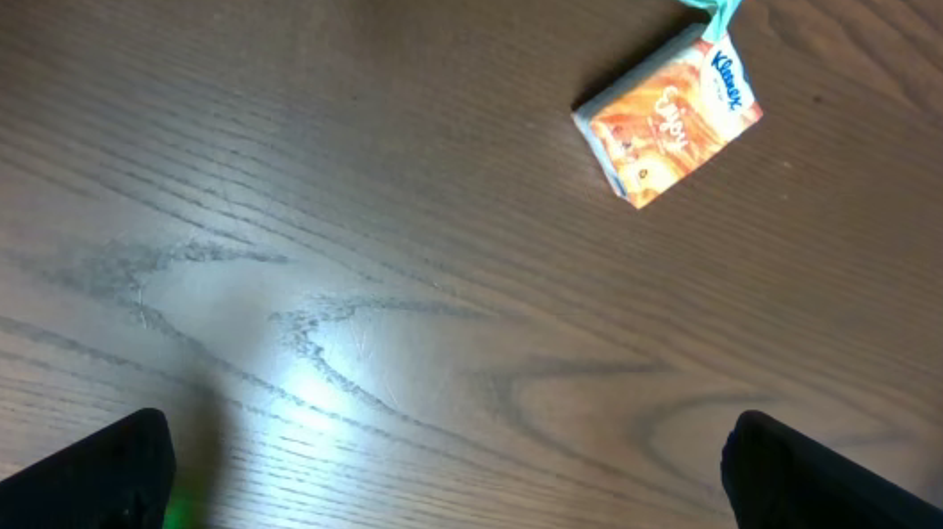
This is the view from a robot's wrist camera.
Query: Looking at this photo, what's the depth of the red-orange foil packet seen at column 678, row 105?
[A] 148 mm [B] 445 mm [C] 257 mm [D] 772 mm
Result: [C]
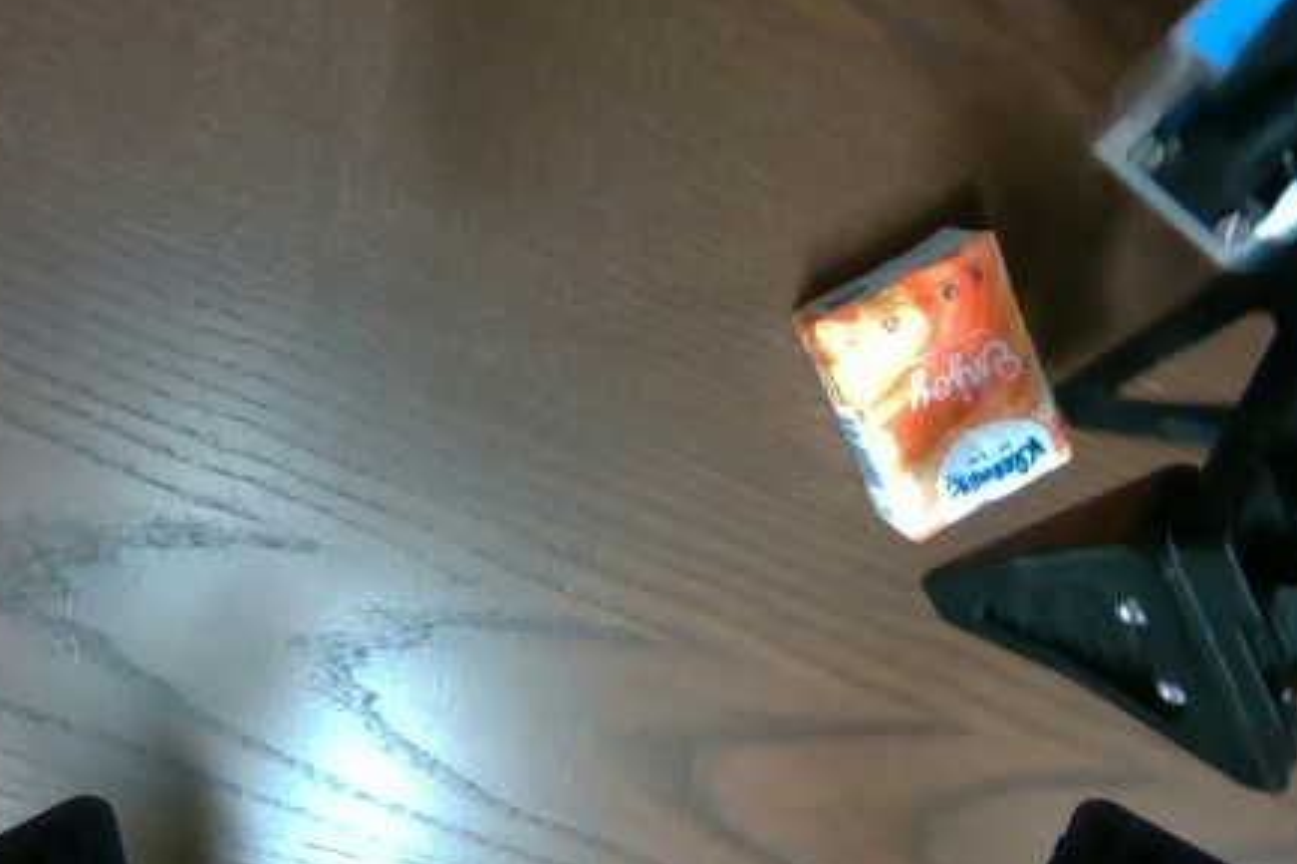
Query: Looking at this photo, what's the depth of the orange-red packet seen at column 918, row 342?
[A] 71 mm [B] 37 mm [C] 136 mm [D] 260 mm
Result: [D]
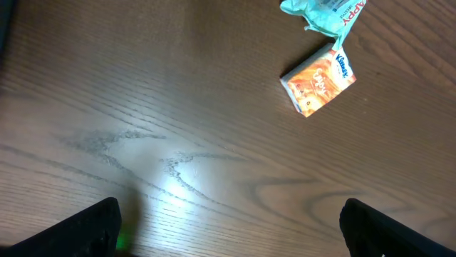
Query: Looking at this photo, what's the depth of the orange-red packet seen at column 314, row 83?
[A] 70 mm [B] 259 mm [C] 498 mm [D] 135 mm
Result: [B]
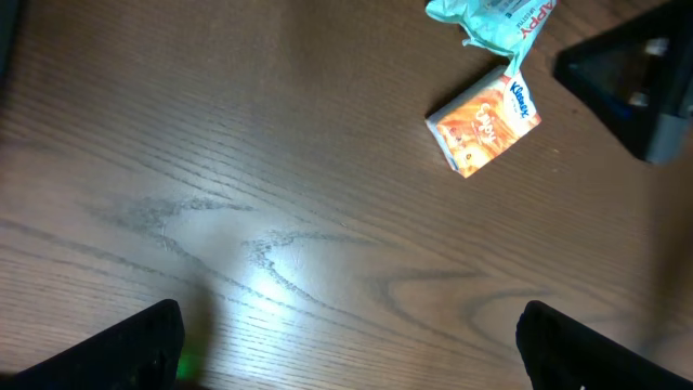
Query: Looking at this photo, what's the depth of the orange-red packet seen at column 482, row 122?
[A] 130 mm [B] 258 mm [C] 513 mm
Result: [B]
